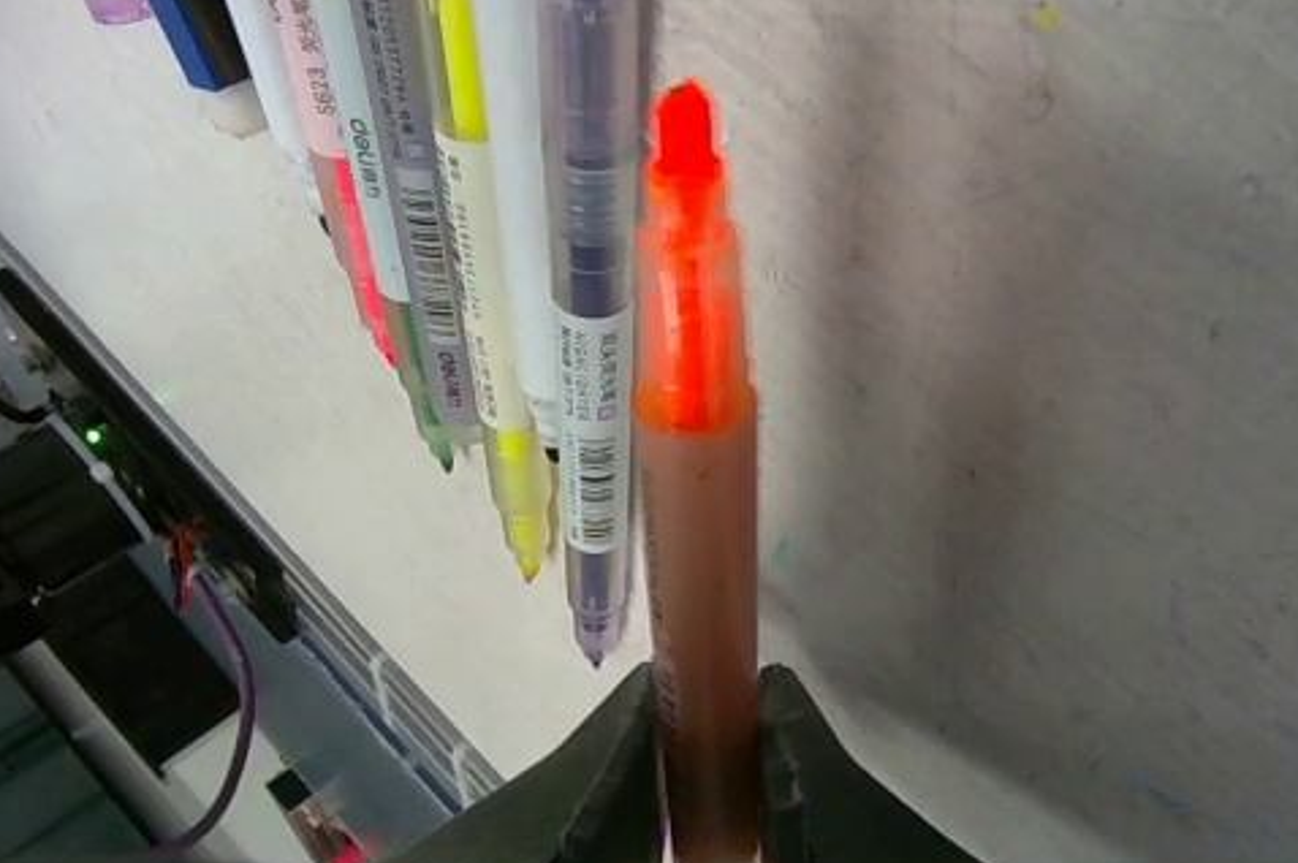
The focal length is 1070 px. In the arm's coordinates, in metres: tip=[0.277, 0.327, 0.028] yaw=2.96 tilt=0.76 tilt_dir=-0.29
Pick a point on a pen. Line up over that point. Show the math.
Pen: at (693, 378)
Spot straight below the gripper: (775, 636)
Gap right in the picture ~ 0.016 m (as if seen from straight overhead; perspective puts the point's pixel left of the landing spot)
Gap up in the picture ~ 0.070 m
Picture right, in the arm's axes = (cos(yaw), sin(yaw)) = (cos(2.96), sin(2.96)) = (-0.984, 0.181)
Picture up, in the arm's axes = (-sin(yaw), cos(yaw)) = (-0.181, -0.984)
Move = gap right * picture right + gap up * picture up = 0.016 * (-0.984, 0.181) + 0.070 * (-0.181, -0.984) = (-0.028, -0.066) m
Target = tip + move = (0.277, 0.327) + (-0.028, -0.066) = (0.249, 0.261) m
Distance to move = sqrt((-0.028)**2 + (-0.066)**2) = 0.072 m
Lined up before moving (within 0.02 m)? 0.072 >= 0.02, so no
